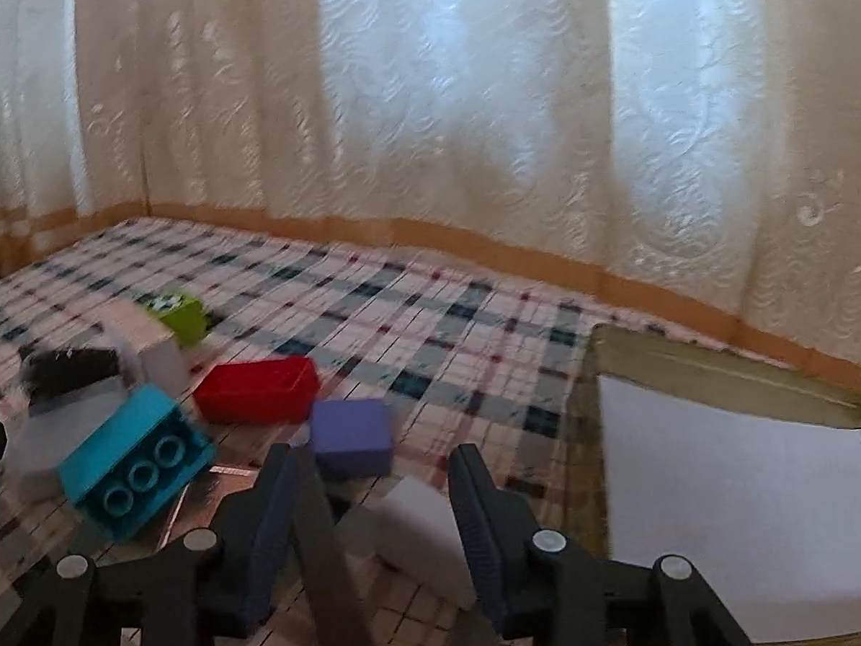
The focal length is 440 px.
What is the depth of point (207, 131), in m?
0.47
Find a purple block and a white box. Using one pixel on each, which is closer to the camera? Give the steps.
Purple block: at (353, 438), depth ≈ 20.4 cm
White box: at (152, 345), depth ≈ 22.8 cm
Comparison: 20.4 < 22.8
Closer: purple block
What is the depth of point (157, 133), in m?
0.50
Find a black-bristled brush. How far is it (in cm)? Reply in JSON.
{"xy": [74, 370], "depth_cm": 21.2}
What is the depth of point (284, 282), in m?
0.40
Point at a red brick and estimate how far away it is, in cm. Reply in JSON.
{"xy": [257, 391], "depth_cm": 21.9}
